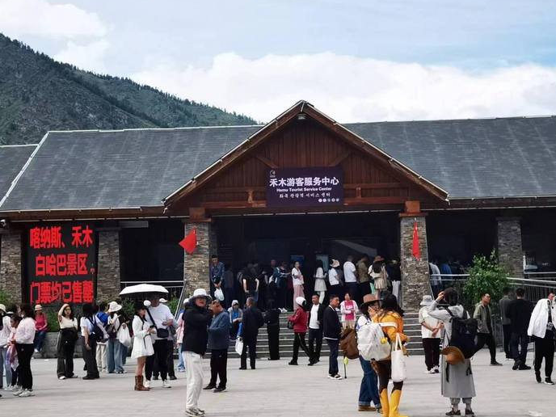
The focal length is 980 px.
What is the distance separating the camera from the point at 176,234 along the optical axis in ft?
108

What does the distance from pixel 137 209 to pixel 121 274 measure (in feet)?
7.50

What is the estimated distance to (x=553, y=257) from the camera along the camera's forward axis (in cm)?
3213

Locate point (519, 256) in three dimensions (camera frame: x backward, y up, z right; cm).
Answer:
(-3048, -150, 750)

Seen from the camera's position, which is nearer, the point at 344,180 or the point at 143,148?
the point at 344,180

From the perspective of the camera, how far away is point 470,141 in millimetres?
34878

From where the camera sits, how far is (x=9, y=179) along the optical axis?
116 feet

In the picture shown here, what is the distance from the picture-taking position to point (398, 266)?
1157 inches

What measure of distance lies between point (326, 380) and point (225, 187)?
11.3m

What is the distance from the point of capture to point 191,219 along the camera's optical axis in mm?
29576

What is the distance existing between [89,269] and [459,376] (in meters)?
19.7

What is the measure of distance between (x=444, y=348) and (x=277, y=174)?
1648cm

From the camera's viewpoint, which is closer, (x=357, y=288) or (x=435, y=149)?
(x=357, y=288)

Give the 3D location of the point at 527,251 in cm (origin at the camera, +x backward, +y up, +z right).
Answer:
(-3220, -142, 819)

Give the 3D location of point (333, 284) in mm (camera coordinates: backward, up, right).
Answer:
(-29098, -2268, 1644)

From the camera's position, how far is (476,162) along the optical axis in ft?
108

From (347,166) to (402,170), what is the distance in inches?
68.2

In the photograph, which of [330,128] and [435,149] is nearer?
[330,128]

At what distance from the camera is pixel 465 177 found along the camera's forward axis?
105 ft

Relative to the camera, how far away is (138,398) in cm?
1652

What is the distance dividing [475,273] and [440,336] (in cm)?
782
